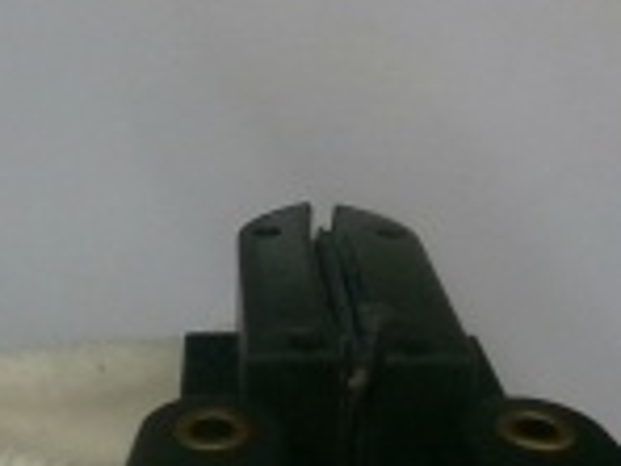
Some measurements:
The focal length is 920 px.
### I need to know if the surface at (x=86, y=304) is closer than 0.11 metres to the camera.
No.

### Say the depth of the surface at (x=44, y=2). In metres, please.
Around 0.258 metres.

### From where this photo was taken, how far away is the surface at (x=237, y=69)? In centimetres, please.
Around 25.2 centimetres.

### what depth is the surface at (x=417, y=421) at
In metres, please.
Around 0.079 metres.

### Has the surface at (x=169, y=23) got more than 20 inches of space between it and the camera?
No.

